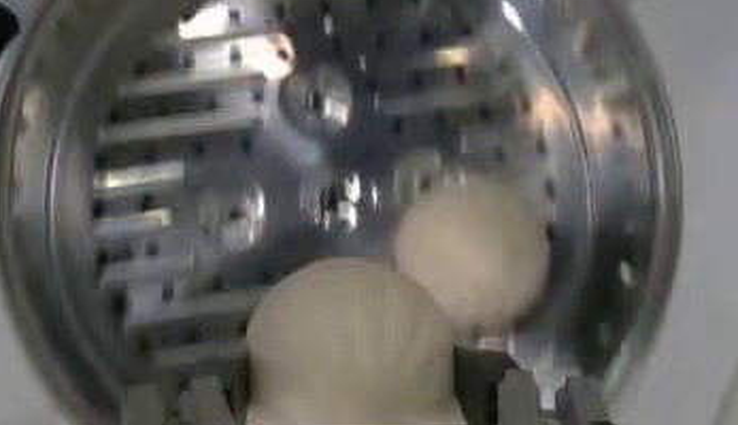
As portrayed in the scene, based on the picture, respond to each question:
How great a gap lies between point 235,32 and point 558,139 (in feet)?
0.578

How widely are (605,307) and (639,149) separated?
7.4cm

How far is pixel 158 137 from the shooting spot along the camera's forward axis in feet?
1.150

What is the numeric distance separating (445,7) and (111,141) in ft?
0.608

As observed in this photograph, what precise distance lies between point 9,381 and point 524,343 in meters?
0.345

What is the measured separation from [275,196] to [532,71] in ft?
0.494

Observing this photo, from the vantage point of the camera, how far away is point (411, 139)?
36.8 cm

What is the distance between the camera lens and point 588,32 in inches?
13.27

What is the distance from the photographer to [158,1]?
13.70 inches

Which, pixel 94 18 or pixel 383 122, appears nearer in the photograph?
pixel 94 18

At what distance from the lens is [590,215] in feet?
1.173

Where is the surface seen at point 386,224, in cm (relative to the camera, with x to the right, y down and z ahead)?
(0.8, 0.6, 36.2)

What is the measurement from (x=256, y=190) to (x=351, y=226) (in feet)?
0.170

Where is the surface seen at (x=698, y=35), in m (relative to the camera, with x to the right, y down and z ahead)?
(0.263, -0.142, 0.572)

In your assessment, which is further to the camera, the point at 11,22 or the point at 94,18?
the point at 11,22

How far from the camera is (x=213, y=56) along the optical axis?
358 millimetres

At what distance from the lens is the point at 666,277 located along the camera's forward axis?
305 millimetres

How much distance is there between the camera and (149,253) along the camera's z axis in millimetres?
344

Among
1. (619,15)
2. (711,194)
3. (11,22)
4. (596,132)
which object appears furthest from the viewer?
(11,22)

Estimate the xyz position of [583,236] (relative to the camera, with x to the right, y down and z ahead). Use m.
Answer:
(0.107, 0.012, 0.358)

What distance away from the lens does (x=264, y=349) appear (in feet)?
0.773

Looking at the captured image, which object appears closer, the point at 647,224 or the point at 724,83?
the point at 647,224

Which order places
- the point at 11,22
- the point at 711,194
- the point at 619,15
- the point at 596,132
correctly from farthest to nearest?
the point at 11,22 → the point at 711,194 → the point at 596,132 → the point at 619,15
